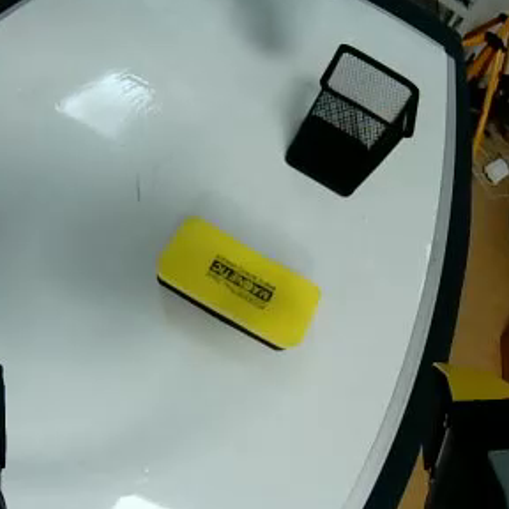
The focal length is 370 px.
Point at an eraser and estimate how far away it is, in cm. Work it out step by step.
Location: (239, 281)
Endpoints: (168, 243), (310, 326)
Size in pixels = √((310 − 168)² + (326 − 243)²) = 164 px
Physical size ≈ 11.1 cm
Distance = focal length × physical size / size in pixels = 370 × 11.1 / 164 = 25.0 cm
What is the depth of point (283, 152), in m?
0.338
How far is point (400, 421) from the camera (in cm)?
23.4
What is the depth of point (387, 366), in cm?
25.6
